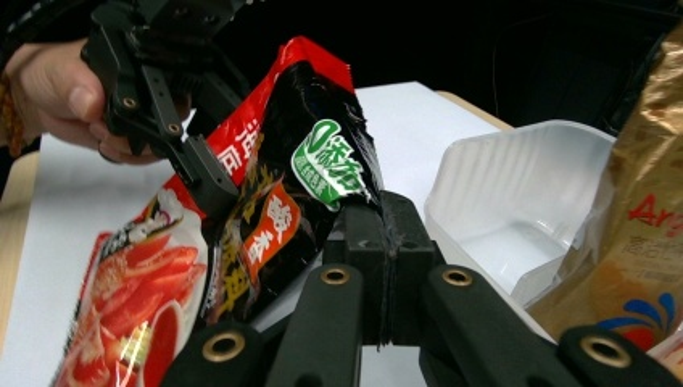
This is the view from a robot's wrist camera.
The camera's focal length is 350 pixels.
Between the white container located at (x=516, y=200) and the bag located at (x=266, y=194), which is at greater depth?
The white container

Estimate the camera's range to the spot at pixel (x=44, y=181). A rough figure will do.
13 inches

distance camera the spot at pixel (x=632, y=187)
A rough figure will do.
5 inches

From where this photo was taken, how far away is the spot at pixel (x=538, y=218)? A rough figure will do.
12 inches

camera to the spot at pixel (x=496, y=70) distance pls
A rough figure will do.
50 inches

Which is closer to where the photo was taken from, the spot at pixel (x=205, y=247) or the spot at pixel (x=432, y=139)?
The spot at pixel (x=205, y=247)

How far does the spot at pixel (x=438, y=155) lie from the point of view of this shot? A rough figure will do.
15 inches

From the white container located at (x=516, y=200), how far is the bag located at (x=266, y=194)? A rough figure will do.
9 inches

